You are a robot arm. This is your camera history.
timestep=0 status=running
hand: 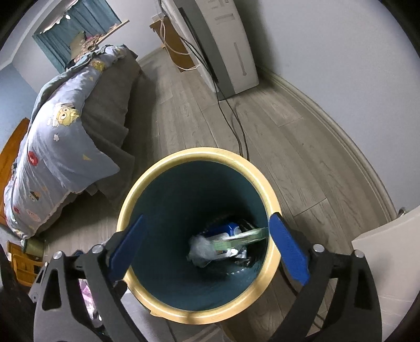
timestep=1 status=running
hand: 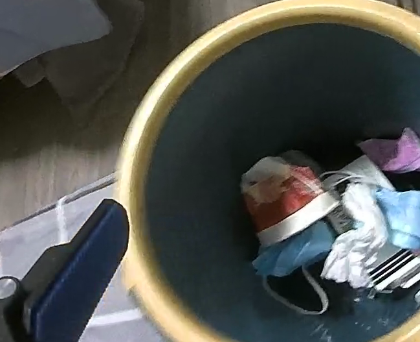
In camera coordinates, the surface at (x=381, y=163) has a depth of fifteen inches.
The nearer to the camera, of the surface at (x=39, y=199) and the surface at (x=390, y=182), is the surface at (x=390, y=182).
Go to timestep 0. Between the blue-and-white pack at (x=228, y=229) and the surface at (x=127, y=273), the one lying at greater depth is the blue-and-white pack at (x=228, y=229).
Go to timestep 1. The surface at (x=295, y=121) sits fourteen inches from the camera.
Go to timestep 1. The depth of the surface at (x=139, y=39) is twenty-nine inches.
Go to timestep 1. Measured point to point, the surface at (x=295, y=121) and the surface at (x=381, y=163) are four inches apart.
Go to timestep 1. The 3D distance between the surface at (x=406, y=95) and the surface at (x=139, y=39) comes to twenty-three inches.
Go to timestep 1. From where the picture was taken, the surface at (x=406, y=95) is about eleven inches away.
